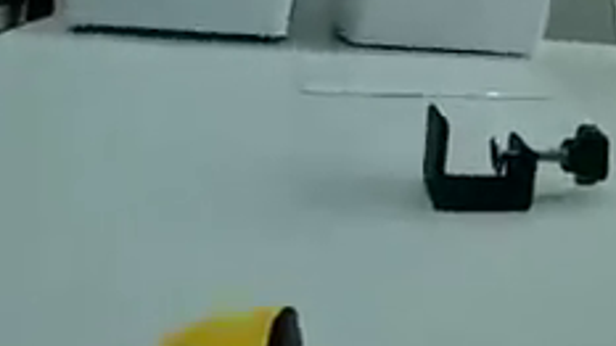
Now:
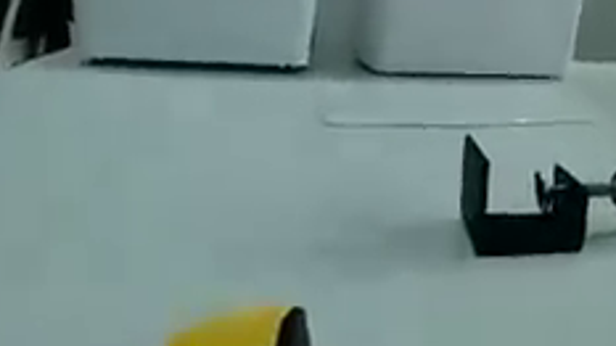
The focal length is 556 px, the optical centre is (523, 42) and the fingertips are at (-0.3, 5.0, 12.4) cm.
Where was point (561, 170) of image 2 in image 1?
[516, 136]
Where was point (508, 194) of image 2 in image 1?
[465, 157]
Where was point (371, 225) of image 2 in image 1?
[343, 191]
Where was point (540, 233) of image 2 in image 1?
[494, 194]
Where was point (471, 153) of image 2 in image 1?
[434, 119]
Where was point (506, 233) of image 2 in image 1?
[463, 193]
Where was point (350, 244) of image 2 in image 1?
[324, 210]
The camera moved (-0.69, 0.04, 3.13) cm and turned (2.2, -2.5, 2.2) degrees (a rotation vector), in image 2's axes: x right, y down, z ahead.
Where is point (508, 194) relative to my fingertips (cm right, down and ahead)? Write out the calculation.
In image 1: (465, 157)
Lens distortion: too large to triangulate
Depth by eye ~ 35.6 cm
Right of the camera ~ -1.0 cm
Down from the camera ~ 10.0 cm
From the fingertips = (right, down, depth) - fingertips = (-1.0, 10.0, 35.6) - (-0.3, 5.0, 12.4) = (-0.7, 5.0, 23.2) cm
Between the fingers? no
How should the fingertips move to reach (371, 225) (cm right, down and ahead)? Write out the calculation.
In image 1: (343, 191)
Lens distortion: too large to triangulate
Depth by eye ~ 28.1 cm
Right of the camera ~ -8.2 cm
Down from the camera ~ 9.9 cm
From the fingertips = (right, down, depth) - fingertips = (-8.2, 9.9, 28.1) - (-0.3, 5.0, 12.4) = (-7.9, 4.9, 15.7) cm
Between the fingers? no
